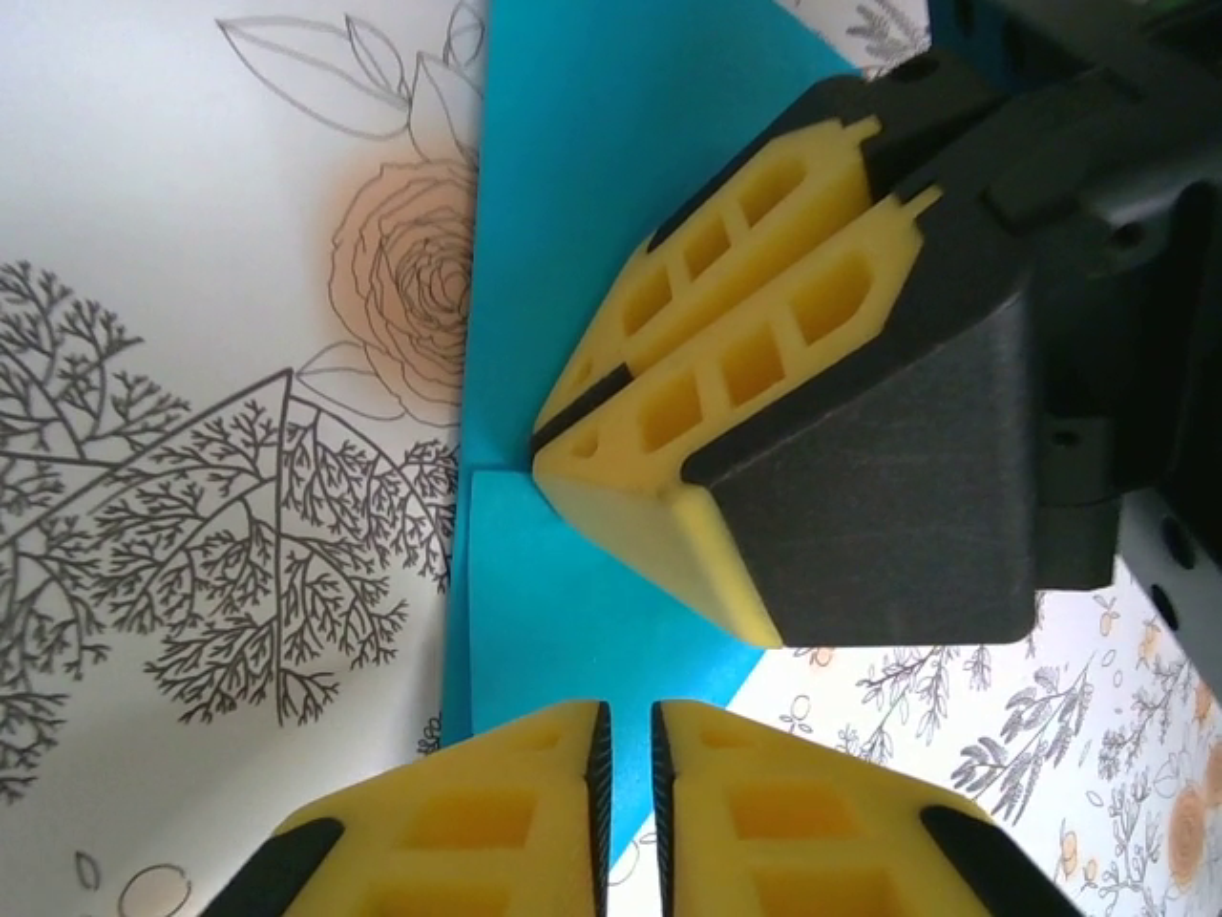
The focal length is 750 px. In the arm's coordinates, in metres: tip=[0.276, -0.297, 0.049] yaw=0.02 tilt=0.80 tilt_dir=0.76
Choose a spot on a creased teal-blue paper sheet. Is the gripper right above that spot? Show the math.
Creased teal-blue paper sheet: at (617, 104)
Spot straight below the gripper: (510, 684)
Offset right in the image ≈ 0.020 m
Offset up in the image ≈ 0.100 m
Image right, in the arm's axes = (cos(yaw), sin(yaw)) = (cos(0.02), sin(0.02)) = (1.000, 0.020)
Image up, in the arm's axes = (-sin(yaw), cos(yaw)) = (-0.020, 1.000)
Move = offset right × image right + offset up × image up = 0.020 × (1.000, 0.020) + 0.100 × (-0.020, 1.000) = (0.018, 0.100) m
Goal = tip + move = (0.276, -0.297) + (0.018, 0.100) = (0.294, -0.197) m
Distance to move = √(0.018² + 0.100²) = 0.102 m
Lined up (within 0.02 m)? 0.102 ≥ 0.02, so no
